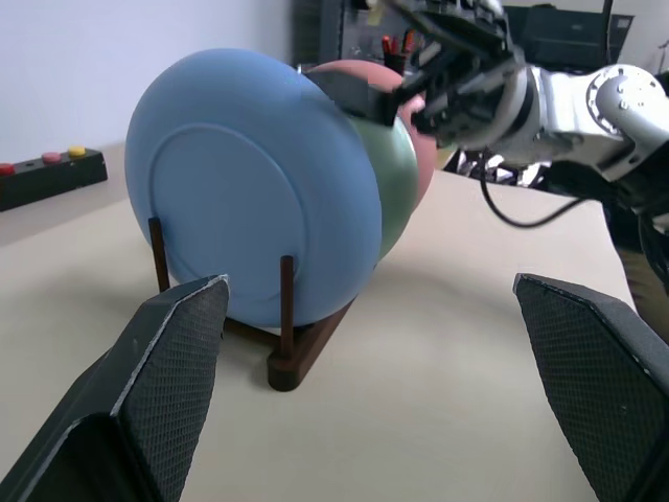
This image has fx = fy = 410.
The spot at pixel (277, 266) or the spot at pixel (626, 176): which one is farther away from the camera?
The spot at pixel (626, 176)

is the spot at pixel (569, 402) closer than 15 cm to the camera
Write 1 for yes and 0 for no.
1

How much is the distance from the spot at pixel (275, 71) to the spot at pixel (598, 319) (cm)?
About 18.7 cm

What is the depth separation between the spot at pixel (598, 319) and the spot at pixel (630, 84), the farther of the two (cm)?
About 20.6 cm

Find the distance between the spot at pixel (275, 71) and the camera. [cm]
About 20.8 cm

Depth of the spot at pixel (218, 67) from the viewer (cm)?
About 21.0 cm

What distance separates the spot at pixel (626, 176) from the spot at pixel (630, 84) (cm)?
About 6.3 cm

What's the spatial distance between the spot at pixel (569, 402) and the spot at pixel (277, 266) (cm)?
About 18.8 cm

